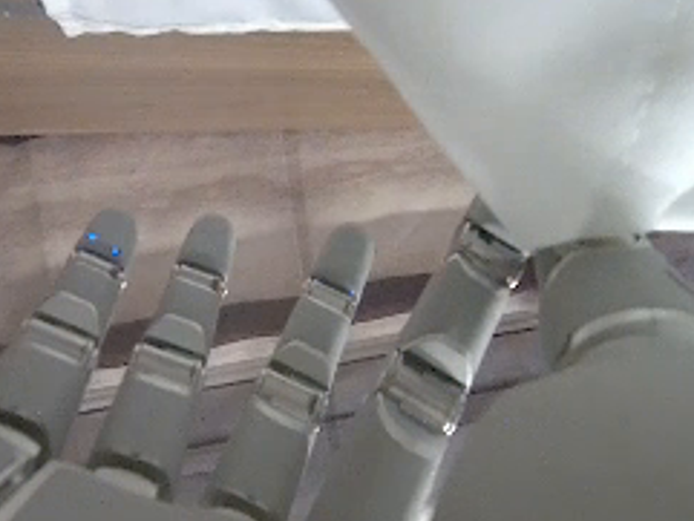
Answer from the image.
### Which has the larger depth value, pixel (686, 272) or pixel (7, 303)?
Pixel (686, 272) is more distant.

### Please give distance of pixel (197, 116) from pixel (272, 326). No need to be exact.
Looks like 19 centimeters.

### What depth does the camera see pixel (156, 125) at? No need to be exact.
Roughly 57 centimeters.

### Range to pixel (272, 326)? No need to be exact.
About 61 centimeters from the camera.

